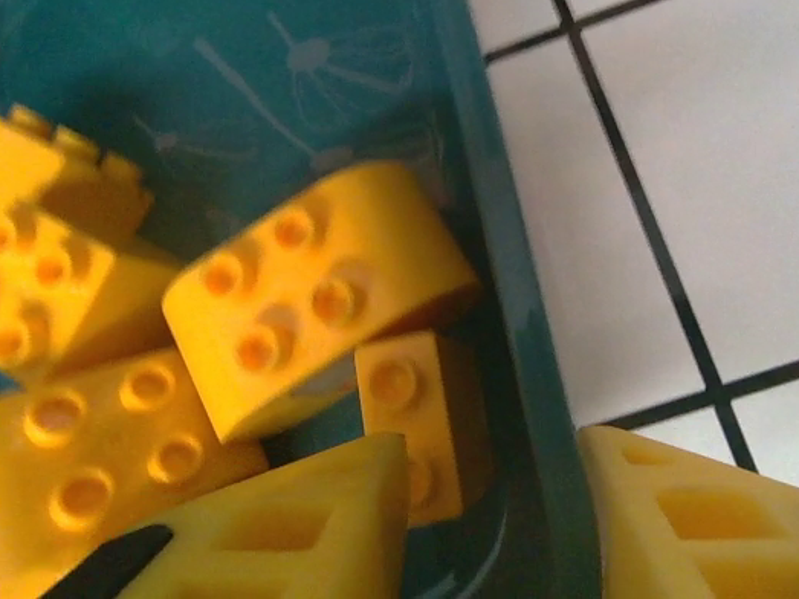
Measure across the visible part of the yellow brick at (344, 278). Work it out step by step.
Real size ≈ 5.7 cm
Endpoints: (194, 378), (437, 217)
Size in pixels = √((437 − 194)² + (378 − 217)²) = 291 px
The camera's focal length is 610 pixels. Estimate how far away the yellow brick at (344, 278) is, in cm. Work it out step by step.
Depth = focal length × real size / size in pixels = 610 × 5.7 / 291 = 11.9 cm
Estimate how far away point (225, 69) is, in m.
0.173
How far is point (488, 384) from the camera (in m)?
0.132
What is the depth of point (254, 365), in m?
0.113
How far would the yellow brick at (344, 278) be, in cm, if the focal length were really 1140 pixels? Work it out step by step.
Depth = focal length × real size / size in pixels = 1140 × 5.7 / 291 = 22.3 cm
